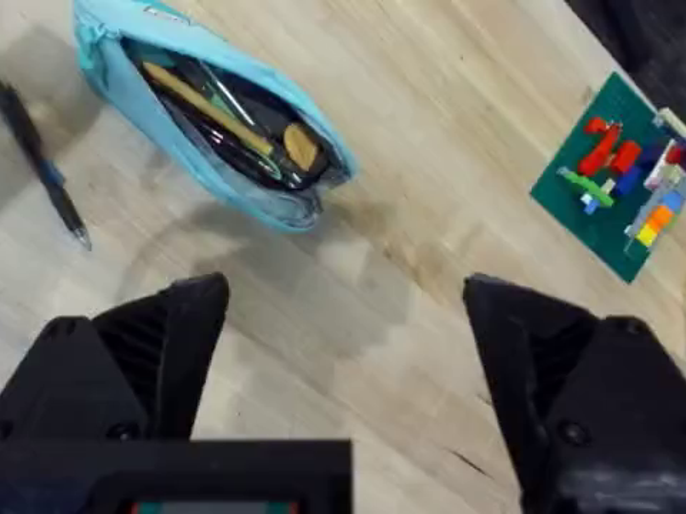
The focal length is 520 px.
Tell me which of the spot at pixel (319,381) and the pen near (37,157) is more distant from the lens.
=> the spot at pixel (319,381)
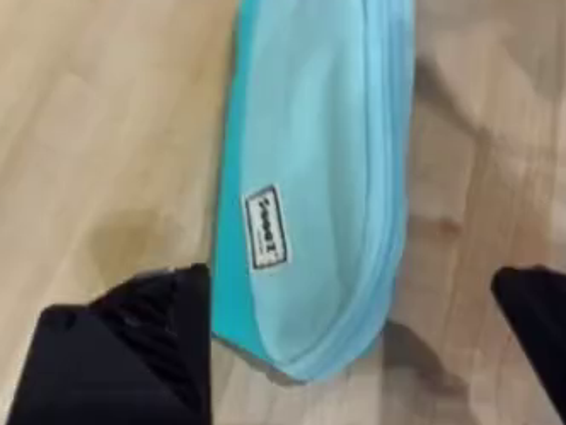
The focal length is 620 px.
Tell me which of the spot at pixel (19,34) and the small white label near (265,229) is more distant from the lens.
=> the spot at pixel (19,34)
